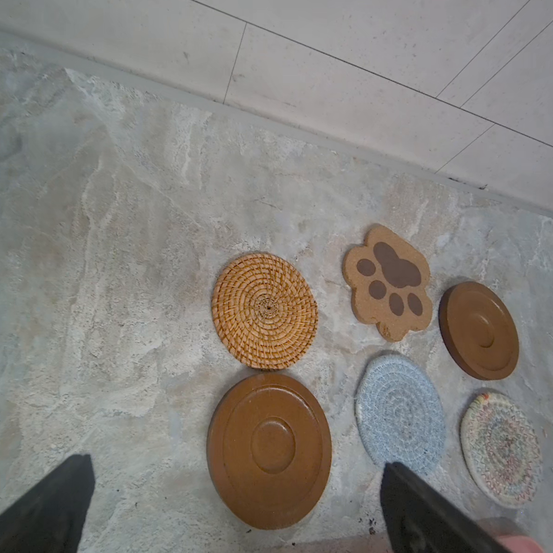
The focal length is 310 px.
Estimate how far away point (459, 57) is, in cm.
34.1
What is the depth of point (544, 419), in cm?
37.3
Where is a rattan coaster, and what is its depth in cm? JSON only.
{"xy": [263, 301], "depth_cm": 30.3}
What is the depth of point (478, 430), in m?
0.334
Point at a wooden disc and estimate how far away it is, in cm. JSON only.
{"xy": [269, 431], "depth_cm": 26.4}
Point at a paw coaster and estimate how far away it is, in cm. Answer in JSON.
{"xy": [384, 268], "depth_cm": 36.1}
